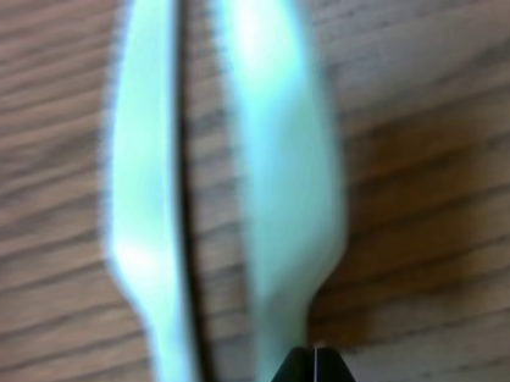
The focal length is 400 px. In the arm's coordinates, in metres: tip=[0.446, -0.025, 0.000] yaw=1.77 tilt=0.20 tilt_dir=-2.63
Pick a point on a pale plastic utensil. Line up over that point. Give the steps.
Pale plastic utensil: pixel (281, 120)
Spot straight below the gripper: (310, 343)
Offset right in the image ≈ -0.007 m
Offset up in the image ≈ 0.056 m
Image right, in the arm's axes = (cos(yaw), sin(yaw)) = (cos(1.77), sin(1.77)) = (-0.198, 0.980)
Image up, in the arm's axes = (-sin(yaw), cos(yaw)) = (-0.980, -0.198)
Move = offset right × image right + offset up × image up = -0.007 × (-0.198, 0.980) + 0.056 × (-0.980, -0.198) = (-0.053, -0.018) m
Goal = tip + move = (0.446, -0.025) + (-0.053, -0.018) = (0.393, -0.043) m
Length of the move = √((-0.053)² + (-0.018)²) = 0.056 m
Lined up before the move (within 0.02 m)? 0.056 ≥ 0.02, so no
